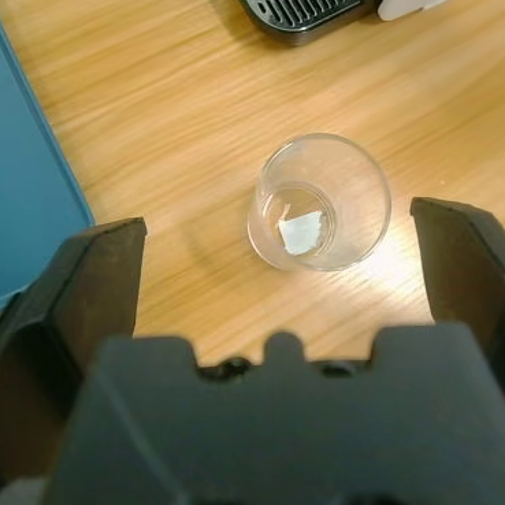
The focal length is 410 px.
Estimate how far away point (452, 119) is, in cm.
31.6
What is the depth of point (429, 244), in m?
0.11
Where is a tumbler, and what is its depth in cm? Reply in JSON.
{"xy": [319, 203], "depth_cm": 29.3}
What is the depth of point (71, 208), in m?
0.26
